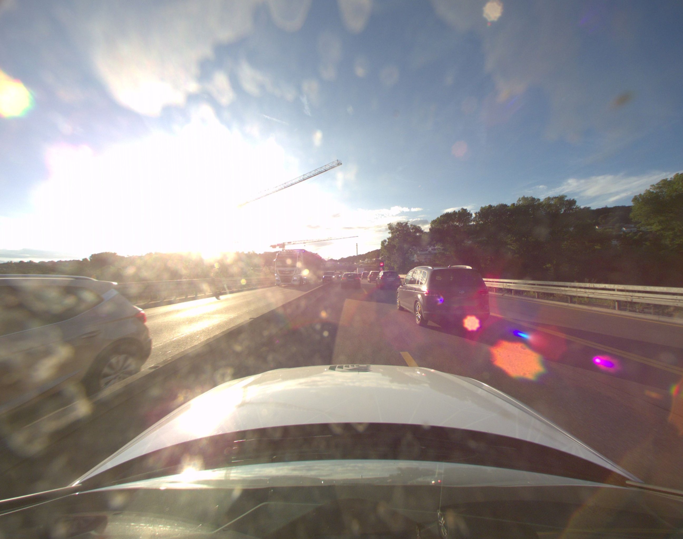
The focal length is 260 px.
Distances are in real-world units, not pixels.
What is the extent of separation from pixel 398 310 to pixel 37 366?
8.54 m

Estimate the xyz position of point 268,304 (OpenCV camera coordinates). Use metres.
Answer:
(-3.52, 1.66, 11.59)

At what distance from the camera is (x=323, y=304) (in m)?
11.6

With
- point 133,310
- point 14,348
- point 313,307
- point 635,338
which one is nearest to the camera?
point 14,348

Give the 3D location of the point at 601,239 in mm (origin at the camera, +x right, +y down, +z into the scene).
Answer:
(74857, -8410, 75067)

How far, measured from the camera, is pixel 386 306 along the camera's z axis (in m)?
10.5

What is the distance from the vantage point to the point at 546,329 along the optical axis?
20.9 ft

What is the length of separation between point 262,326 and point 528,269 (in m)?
94.5

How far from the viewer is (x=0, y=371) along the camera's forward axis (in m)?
1.99

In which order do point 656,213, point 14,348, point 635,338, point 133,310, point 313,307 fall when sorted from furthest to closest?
point 656,213 → point 313,307 → point 635,338 → point 133,310 → point 14,348

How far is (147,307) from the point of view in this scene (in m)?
3.58

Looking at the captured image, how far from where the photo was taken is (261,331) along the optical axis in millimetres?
5507

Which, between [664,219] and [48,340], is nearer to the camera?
[48,340]

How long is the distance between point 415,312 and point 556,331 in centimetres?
329

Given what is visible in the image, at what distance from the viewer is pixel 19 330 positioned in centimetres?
203

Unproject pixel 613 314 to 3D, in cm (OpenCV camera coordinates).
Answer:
(875, 150, 838)

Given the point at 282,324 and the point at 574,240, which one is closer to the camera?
the point at 282,324

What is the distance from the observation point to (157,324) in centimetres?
364

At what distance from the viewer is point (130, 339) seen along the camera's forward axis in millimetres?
3197

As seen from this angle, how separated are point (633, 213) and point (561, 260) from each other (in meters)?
25.2

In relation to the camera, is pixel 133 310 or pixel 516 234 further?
pixel 516 234

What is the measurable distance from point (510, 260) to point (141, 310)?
8787 centimetres

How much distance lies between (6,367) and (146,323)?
1424 millimetres
